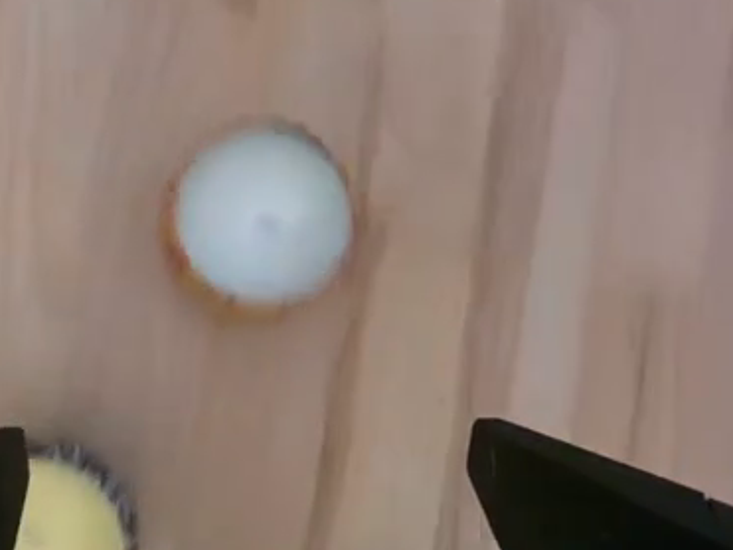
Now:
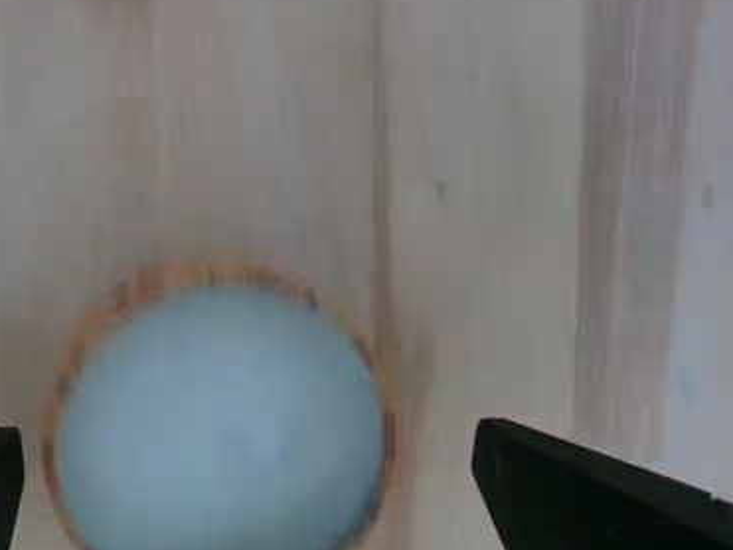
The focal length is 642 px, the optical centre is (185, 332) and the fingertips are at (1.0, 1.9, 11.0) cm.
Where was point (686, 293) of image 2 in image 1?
[539, 264]
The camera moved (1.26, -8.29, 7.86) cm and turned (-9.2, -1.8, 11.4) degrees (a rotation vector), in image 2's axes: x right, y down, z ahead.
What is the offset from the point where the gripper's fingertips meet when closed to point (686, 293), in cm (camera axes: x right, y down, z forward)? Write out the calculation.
Match in image 1: (539, 264)
Lens distortion: small
Without the rotation = (539, 264) rotated by (9.2, 1.8, -11.4) degrees = (548, 79)
Disparity in y = 79 − 293 = -214 px
Pixels from centre = 79 − 332 = -253 px
Depth = (focal length × move down − pixels from centre × move ahead) ÷ disparity = (642 × (-8.29) − (-253) × 7.86) ÷ (-214) = (-5322.18 − (-1988.58)) ÷ (-214) = -3333.6 ÷ (-214) = 15.6 cm
Right of the camera ≈ 12.4 cm
Down from the camera ≈ -1.0 cm
From the fingertips = (right, down, depth) − fingertips = (12.4, -1.0, 15.6) − (1.0, 1.9, 11.0) = (11.4, -2.9, 4.6) cm
Would the fingertips close on that exact spot? no
